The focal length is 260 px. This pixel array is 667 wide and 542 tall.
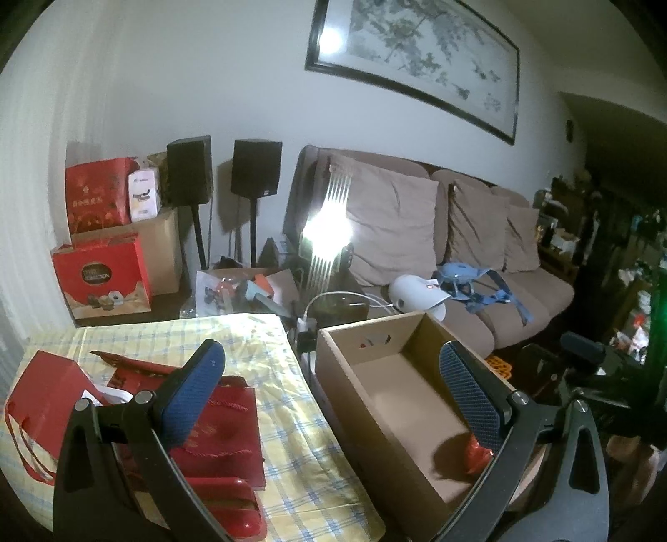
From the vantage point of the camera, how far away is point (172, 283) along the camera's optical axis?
74.7 cm

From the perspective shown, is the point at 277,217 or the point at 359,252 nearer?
the point at 359,252

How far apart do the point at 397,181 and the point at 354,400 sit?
0.945m

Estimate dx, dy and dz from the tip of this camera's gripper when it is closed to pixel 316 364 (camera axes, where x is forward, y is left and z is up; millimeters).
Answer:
(309, 25, -134)

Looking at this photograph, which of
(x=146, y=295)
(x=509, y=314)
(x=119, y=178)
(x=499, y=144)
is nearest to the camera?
(x=119, y=178)

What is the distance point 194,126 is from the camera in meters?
0.848

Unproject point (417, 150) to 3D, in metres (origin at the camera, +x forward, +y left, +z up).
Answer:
(1.247, -0.477, 0.657)

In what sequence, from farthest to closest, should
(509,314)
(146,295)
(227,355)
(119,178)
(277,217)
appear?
(277,217) → (509,314) → (146,295) → (119,178) → (227,355)

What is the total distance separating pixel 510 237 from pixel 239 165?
5.181 feet

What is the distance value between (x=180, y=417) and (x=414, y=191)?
115.8cm

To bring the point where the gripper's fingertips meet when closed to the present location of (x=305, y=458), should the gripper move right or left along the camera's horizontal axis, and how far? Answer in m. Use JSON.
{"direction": "left", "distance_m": 0.028}

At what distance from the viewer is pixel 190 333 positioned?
0.394 meters

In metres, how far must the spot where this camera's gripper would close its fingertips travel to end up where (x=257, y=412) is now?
0.237

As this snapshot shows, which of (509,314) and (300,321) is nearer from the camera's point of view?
(300,321)

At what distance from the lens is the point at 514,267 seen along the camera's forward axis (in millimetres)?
1352

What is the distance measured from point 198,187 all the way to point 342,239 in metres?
0.501

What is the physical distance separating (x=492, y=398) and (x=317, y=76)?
49.51 inches

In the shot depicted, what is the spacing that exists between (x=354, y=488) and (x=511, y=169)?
223.9cm

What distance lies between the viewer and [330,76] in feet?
3.071

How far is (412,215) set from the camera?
1051 mm

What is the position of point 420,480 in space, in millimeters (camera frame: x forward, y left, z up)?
(194, -95, -224)

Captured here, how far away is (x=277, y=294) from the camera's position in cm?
83.6

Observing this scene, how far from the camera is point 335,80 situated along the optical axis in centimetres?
95.2

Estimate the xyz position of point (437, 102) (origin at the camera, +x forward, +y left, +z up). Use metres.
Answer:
(1.149, -0.610, 0.954)

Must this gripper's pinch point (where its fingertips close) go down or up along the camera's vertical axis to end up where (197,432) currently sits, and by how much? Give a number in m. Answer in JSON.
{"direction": "down", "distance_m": 0.145}

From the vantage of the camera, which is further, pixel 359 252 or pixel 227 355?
pixel 359 252

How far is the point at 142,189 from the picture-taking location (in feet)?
1.994
